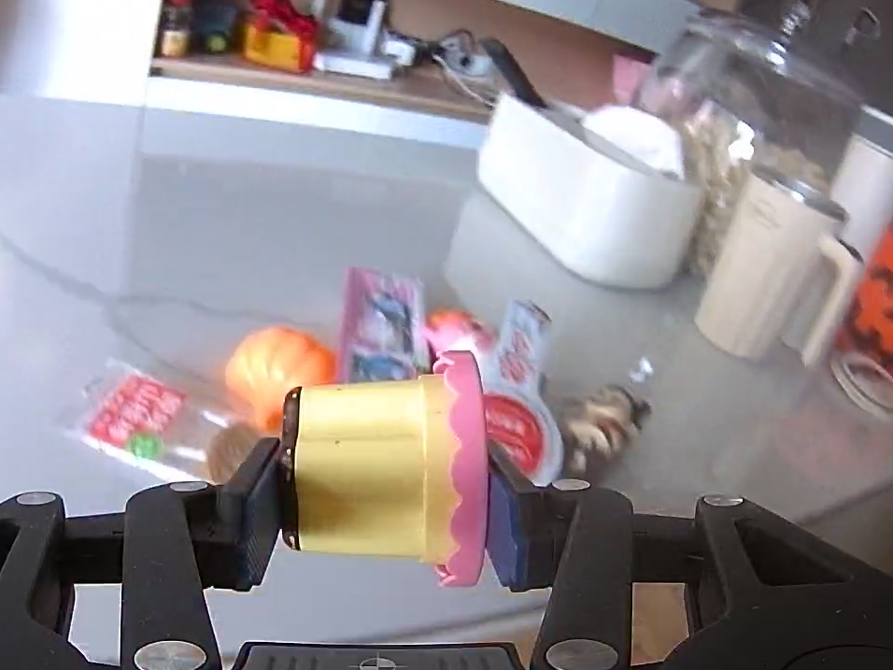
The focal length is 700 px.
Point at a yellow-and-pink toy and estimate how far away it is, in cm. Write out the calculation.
Location: (385, 460)
Edges: (293, 481), (486, 467)
Size in the image = √((486 - 293)² + (481 - 467)²) = 194 px
Real size ≈ 3.4 cm
Depth = focal length × real size / size in the image = 700 × 3.4 / 194 = 12.3 cm
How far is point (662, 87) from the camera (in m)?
0.645
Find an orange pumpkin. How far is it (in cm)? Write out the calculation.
Location: (271, 363)
Edges: (242, 400), (314, 337)
Size in the image = √((314 - 242)² + (400 - 337)²) = 96 px
Real size ≈ 4.3 cm
Depth = focal length × real size / size in the image = 700 × 4.3 / 96 = 31.4 cm
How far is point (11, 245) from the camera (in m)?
0.384
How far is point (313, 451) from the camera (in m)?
0.123
